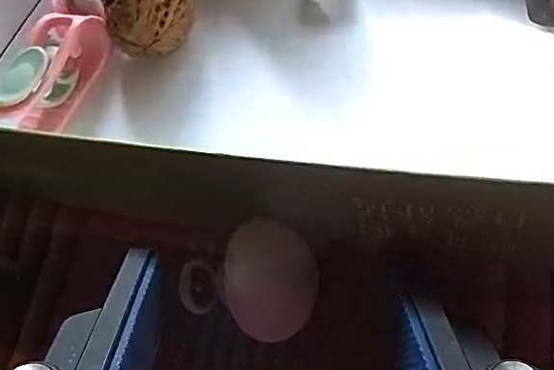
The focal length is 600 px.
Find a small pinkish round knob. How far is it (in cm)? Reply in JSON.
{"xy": [271, 280], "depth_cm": 11.3}
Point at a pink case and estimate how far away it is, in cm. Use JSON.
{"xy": [57, 74], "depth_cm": 17.3}
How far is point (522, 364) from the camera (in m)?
0.079
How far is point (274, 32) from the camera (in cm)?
18.5
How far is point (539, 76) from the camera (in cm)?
14.9
